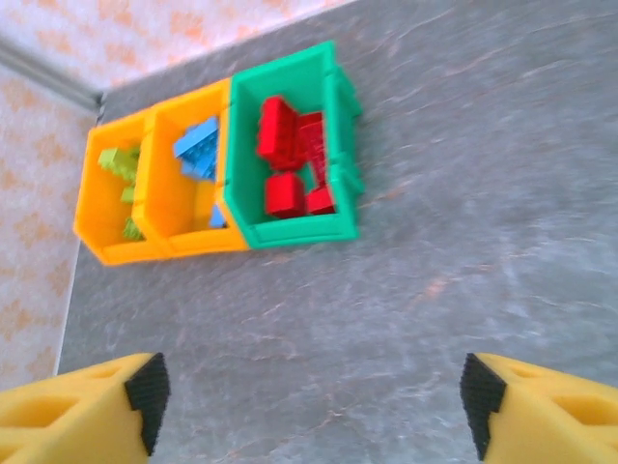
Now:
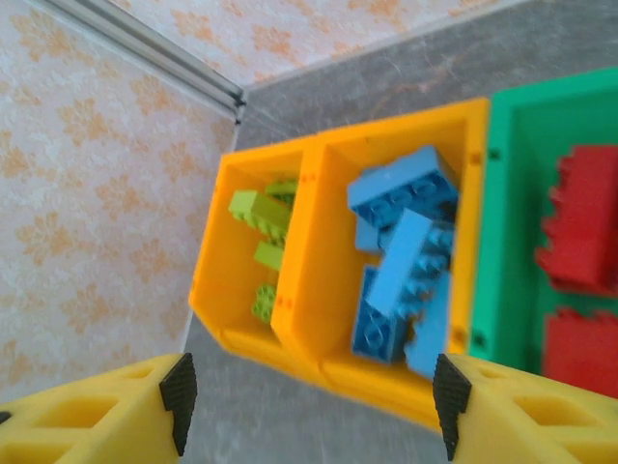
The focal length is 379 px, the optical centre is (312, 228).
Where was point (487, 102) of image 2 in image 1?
[229, 80]
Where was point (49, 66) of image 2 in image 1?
out of view
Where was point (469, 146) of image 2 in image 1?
[223, 101]
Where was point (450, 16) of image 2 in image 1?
[234, 40]
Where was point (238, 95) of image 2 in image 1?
[98, 97]
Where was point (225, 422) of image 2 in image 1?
[111, 322]
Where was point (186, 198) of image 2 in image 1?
[60, 180]
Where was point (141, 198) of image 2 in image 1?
[18, 179]
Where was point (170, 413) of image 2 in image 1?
on the gripper
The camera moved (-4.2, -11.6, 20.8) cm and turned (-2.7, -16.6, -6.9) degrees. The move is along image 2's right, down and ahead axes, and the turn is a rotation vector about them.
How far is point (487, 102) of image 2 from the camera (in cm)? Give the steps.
Match in image 1: (229, 80)
Lens distortion: small
With the camera's turn undone = (229, 80) rotated by (2.7, 16.6, 6.9) degrees = (359, 59)
Shift in x = 359 - 487 = -128 px
Pixels from centre = 359 - 312 = 47 px
Depth = (focal length × move right - pixels from centre × move ahead) / shift = (379 × (-4.2) - 47 × 20.8) / (-128) = (-1591.8 - 977.6) / (-128) = -2569.4 / (-128) = 20.1 cm
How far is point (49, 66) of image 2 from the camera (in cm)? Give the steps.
Match in image 1: out of view, so can't triangulate
Estimated depth ≈ 41.4 cm
